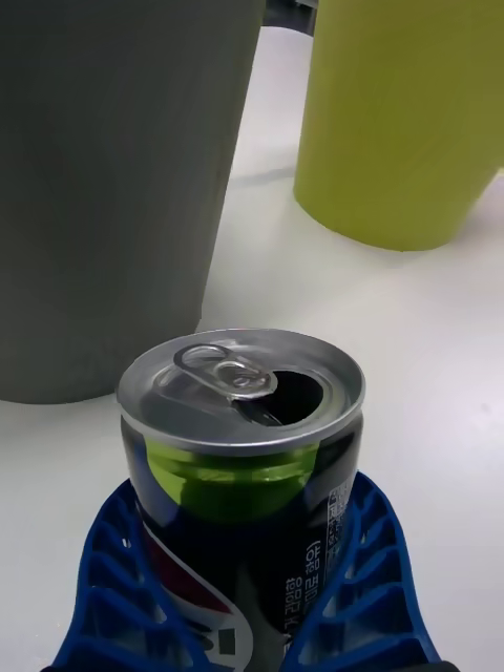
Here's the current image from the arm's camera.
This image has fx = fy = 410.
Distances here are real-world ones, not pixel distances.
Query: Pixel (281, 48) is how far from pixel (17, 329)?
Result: 88.7 centimeters
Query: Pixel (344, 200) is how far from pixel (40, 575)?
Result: 31.0 centimeters
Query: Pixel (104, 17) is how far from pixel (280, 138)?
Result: 42.4 centimeters
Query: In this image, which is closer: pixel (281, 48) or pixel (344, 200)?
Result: pixel (344, 200)
